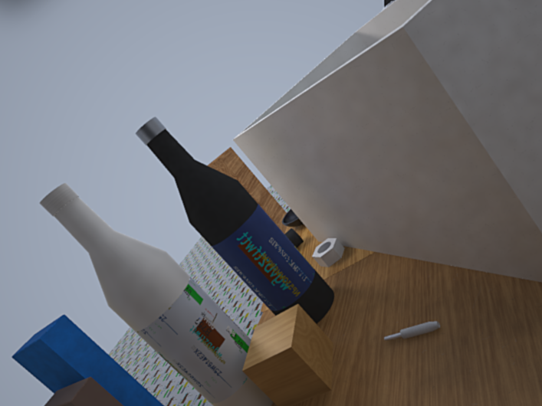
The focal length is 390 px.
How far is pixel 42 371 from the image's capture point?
174.5 cm

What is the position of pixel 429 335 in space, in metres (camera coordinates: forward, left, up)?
(0.334, -0.135, -0.113)

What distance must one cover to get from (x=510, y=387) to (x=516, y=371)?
0.013m

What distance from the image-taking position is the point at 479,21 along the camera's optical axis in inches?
9.80

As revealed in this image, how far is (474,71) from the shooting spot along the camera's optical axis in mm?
247

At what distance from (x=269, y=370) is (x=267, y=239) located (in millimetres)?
140

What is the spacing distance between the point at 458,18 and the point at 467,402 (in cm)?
25.1

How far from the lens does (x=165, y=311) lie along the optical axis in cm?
36.3

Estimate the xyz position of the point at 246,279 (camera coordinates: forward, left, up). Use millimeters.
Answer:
(455, 29, -90)

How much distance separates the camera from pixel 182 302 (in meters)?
0.372

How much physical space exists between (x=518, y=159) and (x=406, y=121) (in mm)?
75

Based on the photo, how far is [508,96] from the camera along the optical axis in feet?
0.842

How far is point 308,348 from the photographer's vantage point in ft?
1.209

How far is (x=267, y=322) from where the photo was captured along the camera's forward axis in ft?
1.353

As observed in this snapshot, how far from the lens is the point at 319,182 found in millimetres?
477

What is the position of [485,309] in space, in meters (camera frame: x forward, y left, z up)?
(0.317, -0.172, -0.086)

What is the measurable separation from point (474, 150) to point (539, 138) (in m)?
0.049
